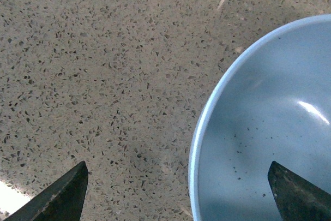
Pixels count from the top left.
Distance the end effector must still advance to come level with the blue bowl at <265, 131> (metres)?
The blue bowl at <265, 131> lies ahead of the gripper tips, along the gripper axis, by 0.042 m.
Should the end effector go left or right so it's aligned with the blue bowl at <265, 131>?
With respect to the fingers, the blue bowl at <265, 131> is located on the right.
